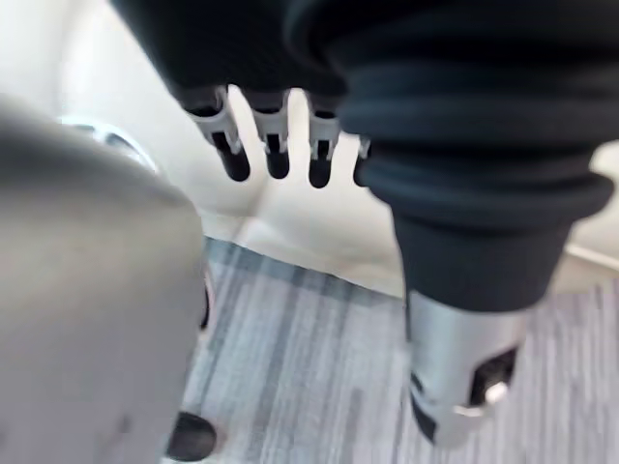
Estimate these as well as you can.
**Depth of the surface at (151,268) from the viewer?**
16 cm from the camera.

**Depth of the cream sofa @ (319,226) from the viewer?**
43 cm from the camera.

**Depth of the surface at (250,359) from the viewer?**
59 cm from the camera.

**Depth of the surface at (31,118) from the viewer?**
14 cm from the camera.

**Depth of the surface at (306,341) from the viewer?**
64 cm from the camera.

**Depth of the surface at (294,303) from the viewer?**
65 cm from the camera.

